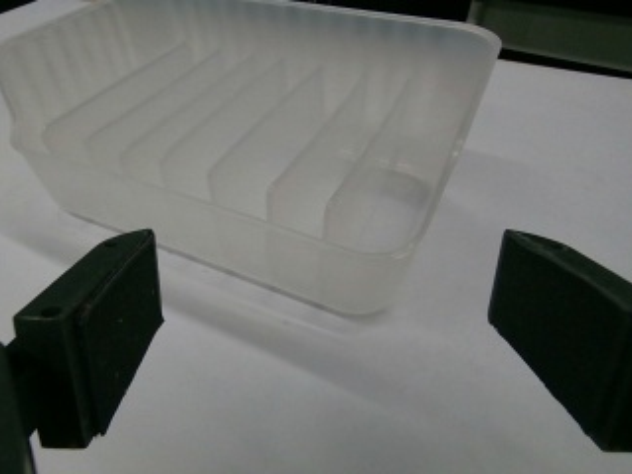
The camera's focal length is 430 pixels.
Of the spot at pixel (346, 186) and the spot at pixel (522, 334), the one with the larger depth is the spot at pixel (346, 186).
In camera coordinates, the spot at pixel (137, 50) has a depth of 11.3 inches.
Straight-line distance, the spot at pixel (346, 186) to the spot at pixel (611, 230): 6.9 inches.
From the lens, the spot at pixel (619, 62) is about 58.9 inches away.
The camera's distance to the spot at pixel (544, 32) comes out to 59.8 inches.
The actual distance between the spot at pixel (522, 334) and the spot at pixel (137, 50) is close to 11.6 inches.
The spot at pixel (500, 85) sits 15.0 inches from the camera.
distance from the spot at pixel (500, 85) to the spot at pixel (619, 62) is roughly 58.1 inches
